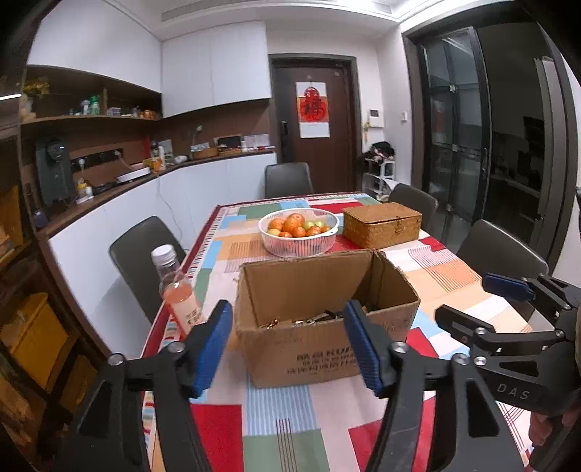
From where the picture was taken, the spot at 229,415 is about 26 cm away.
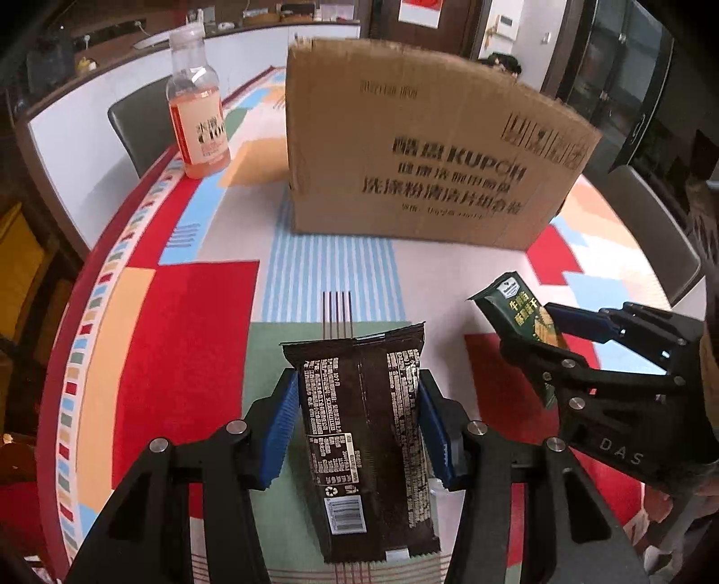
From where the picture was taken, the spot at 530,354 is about 12 cm away.
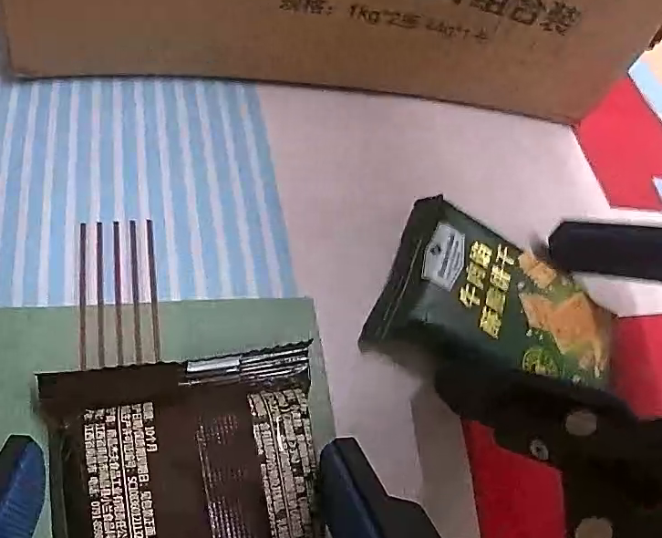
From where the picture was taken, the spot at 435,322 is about 14 cm away.
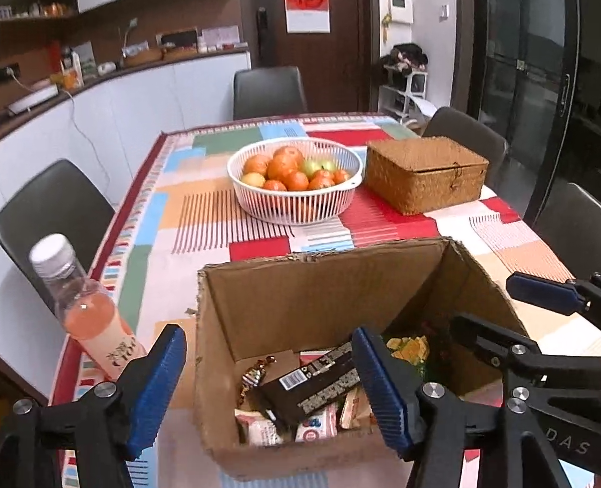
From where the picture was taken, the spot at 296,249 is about 49 cm away.
